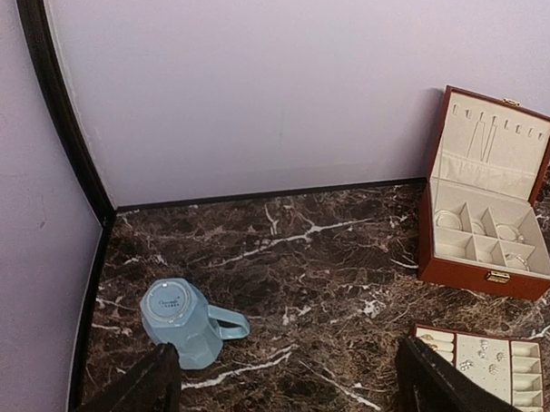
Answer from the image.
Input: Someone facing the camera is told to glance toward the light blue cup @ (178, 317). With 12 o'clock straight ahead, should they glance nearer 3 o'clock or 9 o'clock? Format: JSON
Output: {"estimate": "3 o'clock"}
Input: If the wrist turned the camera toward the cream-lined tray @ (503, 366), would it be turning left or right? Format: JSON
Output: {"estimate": "right"}
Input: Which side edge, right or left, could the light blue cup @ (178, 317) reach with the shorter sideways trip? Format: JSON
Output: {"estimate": "left"}
